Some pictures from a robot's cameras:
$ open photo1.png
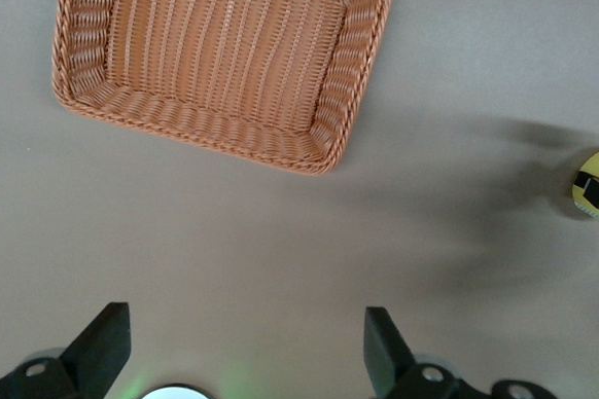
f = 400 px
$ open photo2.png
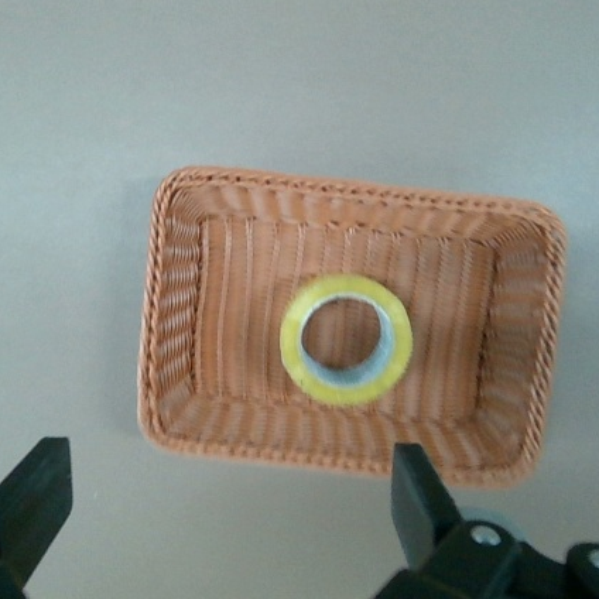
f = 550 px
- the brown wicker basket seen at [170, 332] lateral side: Left
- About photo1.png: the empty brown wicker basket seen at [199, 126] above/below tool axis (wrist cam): 0.095 metres up
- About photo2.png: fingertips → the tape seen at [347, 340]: 0.365 metres
